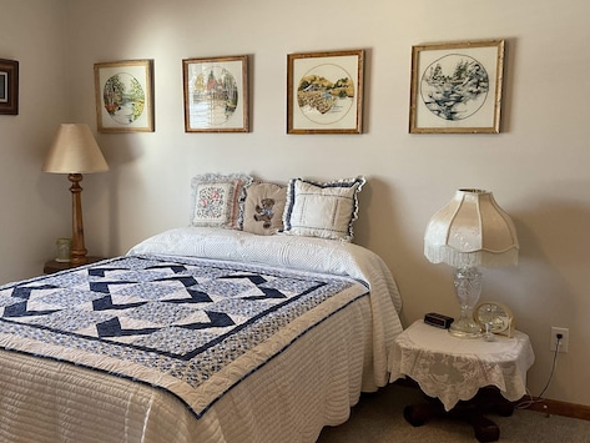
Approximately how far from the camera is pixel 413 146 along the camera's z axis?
3.14 metres

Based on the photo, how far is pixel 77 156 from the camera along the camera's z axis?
3597mm

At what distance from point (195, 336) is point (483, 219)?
4.46 ft

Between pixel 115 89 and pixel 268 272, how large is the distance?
5.67 ft

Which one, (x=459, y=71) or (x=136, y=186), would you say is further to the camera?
(x=136, y=186)

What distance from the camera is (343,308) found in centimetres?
261

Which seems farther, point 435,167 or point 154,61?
point 154,61

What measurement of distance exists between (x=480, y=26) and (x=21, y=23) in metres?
2.63

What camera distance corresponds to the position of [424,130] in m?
3.09

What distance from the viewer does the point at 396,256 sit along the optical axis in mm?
3240

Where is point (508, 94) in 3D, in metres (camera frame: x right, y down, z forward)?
(0.99, -0.59, 2.93)

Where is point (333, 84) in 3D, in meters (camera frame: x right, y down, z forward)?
(0.20, -0.72, 3.27)

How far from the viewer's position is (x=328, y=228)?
315 cm

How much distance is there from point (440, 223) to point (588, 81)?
0.90 m

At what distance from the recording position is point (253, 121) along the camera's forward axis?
11.5 ft

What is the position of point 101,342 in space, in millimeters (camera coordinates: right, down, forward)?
(-627, 393, 1954)

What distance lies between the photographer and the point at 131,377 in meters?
1.73

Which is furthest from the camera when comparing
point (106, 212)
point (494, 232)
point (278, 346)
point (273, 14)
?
point (106, 212)

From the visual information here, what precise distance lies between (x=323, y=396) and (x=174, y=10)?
2.44 meters

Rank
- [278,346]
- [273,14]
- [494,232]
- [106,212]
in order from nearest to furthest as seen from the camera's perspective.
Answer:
1. [278,346]
2. [494,232]
3. [273,14]
4. [106,212]

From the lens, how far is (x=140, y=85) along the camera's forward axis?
12.4 feet

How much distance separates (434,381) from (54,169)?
246 centimetres
